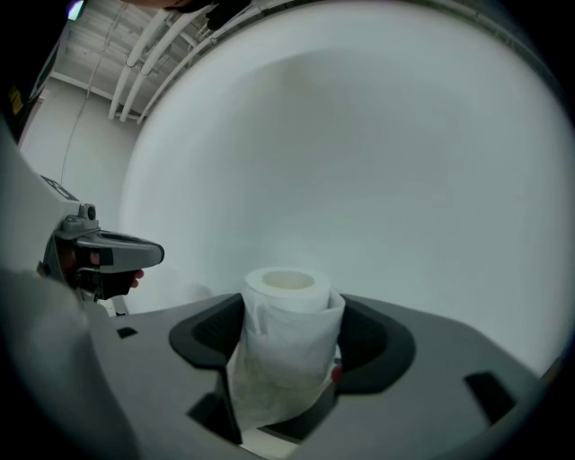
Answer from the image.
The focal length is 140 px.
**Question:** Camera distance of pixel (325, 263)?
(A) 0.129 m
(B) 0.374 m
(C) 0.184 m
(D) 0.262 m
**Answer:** A

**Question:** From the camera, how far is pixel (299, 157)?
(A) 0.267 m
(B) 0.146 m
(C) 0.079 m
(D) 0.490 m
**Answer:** B

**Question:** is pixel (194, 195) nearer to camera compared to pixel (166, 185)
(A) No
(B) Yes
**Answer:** B

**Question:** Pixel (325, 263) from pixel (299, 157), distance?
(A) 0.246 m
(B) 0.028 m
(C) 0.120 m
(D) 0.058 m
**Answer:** C

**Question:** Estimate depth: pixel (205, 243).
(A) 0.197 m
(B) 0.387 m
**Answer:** A

